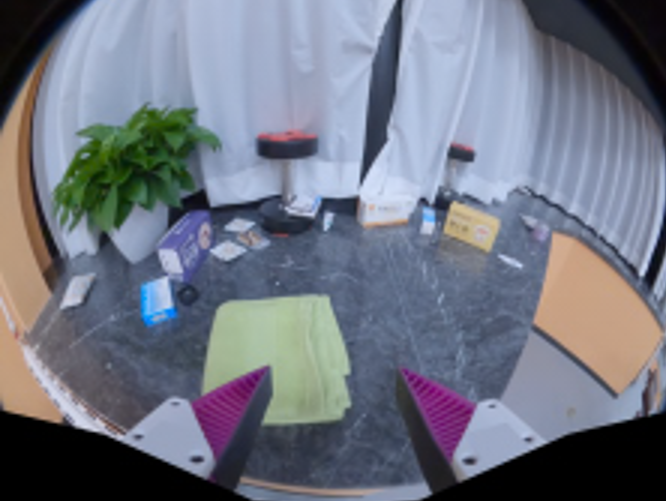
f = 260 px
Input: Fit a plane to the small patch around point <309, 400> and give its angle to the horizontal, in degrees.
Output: 6 degrees
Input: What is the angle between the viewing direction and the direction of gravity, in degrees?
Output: 56 degrees
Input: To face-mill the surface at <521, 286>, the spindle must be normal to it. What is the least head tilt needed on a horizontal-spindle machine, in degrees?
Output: 90 degrees
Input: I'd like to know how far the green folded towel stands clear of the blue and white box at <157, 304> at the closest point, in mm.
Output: 109 mm
